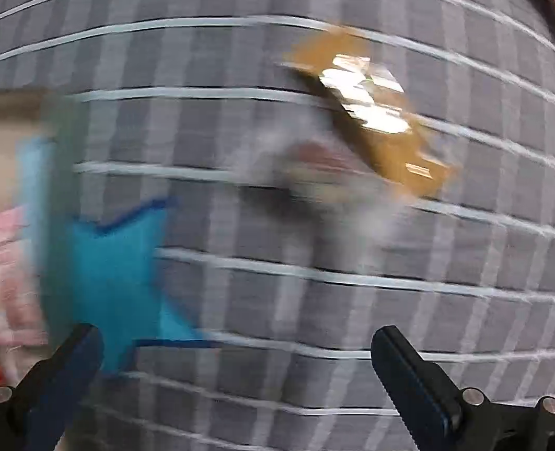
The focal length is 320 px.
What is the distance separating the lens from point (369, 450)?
6.12 inches

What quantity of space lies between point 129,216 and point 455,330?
0.176 meters

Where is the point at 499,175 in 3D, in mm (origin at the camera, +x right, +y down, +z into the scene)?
(117, -26, 139)

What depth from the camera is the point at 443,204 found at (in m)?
0.141

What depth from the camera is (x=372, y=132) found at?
138mm

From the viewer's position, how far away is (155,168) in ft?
0.460

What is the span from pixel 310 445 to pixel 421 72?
206 mm

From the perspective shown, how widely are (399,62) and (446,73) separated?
26mm

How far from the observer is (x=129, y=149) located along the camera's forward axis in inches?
5.48

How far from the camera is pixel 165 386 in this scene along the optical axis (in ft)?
0.498

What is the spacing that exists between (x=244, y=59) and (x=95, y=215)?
104 millimetres

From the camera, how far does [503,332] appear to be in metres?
0.147

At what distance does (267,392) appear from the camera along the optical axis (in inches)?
5.95

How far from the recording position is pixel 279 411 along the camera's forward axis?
0.500ft

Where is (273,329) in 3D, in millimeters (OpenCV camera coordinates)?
(-1, 49, 147)

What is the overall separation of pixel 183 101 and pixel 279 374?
0.459ft

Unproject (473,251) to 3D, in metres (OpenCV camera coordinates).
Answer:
(0.101, 0.012, 0.143)

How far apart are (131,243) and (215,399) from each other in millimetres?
93
